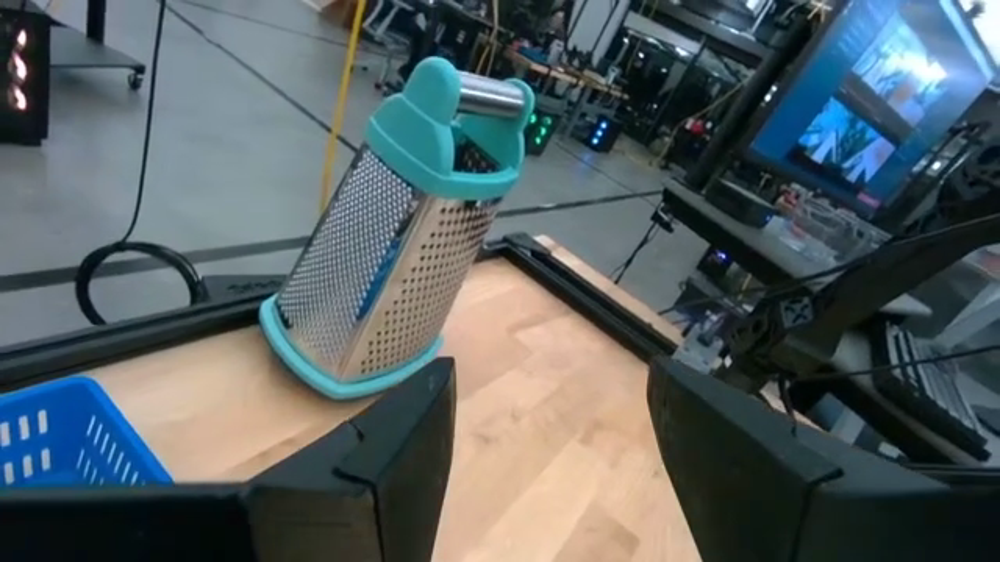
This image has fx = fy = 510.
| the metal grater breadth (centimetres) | 11 |
